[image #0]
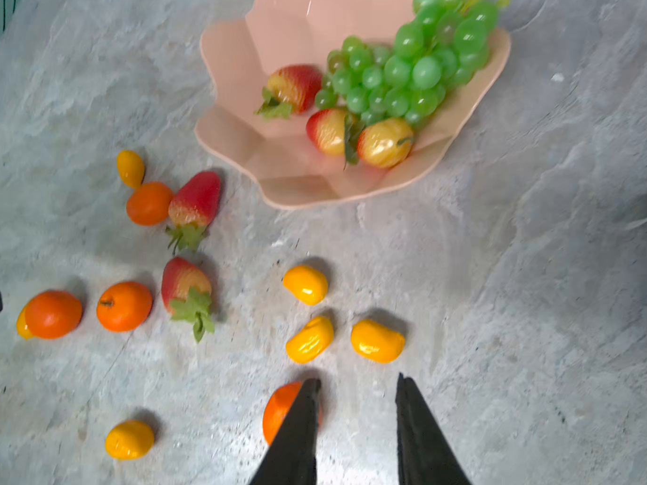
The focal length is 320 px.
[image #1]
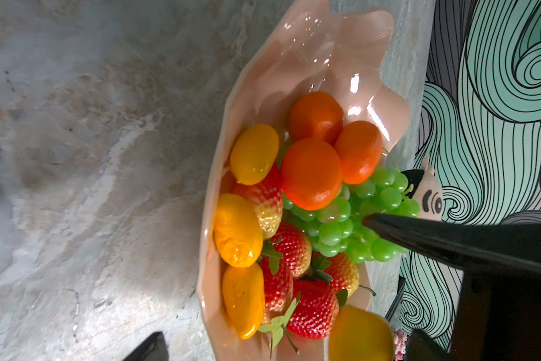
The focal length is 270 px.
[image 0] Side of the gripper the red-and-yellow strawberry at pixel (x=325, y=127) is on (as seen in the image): left
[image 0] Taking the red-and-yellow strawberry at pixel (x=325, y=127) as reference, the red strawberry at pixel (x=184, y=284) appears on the left side in the photo.
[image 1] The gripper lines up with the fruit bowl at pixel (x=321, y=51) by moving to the right.
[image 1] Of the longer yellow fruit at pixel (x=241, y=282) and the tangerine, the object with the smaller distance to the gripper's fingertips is the longer yellow fruit.
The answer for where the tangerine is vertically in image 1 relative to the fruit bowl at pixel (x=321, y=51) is down.
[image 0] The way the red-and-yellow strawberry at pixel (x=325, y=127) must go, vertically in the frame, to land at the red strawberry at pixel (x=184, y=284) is down.
